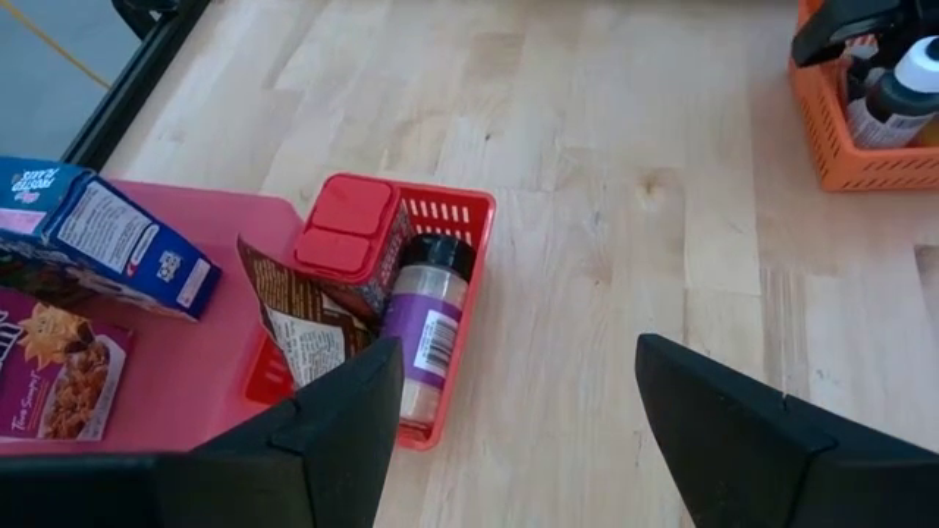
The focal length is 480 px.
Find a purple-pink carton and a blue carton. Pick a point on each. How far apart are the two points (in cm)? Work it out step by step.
Purple-pink carton: pixel (53, 365), depth ≈ 27.3 cm
Blue carton: pixel (112, 241), depth ≈ 26.2 cm
Gap across the image ≈ 8.4 cm
Depth gap = 27.3 − 26.2 = 1.1 cm
Straight-line distance = √(gap across the image² + depth gap²) = √(8.4² + 1.1²) = 8.5 cm
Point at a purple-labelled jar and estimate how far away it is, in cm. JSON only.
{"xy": [423, 317], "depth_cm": 27.0}
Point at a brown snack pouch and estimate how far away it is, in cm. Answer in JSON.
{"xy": [300, 326], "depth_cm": 23.9}
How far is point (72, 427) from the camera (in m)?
0.286
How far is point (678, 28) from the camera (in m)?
0.416
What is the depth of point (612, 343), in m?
0.301
